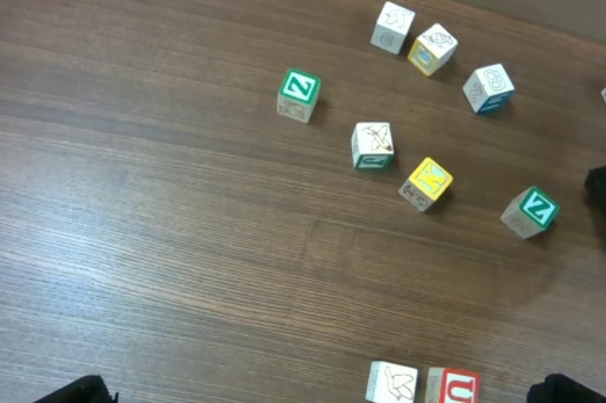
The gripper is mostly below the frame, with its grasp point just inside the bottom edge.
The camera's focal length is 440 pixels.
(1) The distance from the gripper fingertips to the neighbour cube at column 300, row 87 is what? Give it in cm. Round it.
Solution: 34cm
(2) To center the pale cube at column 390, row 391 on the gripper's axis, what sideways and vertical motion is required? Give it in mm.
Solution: right by 48mm / down by 170mm
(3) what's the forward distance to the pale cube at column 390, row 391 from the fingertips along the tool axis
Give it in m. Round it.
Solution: 0.18m
